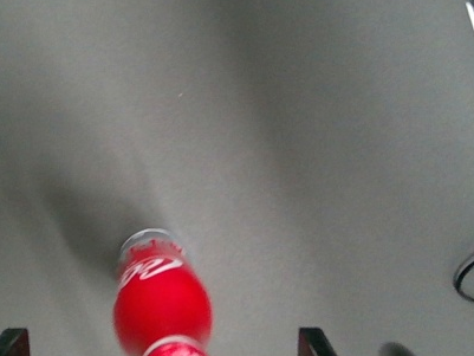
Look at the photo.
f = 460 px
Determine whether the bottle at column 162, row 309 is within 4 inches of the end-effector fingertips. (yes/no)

yes

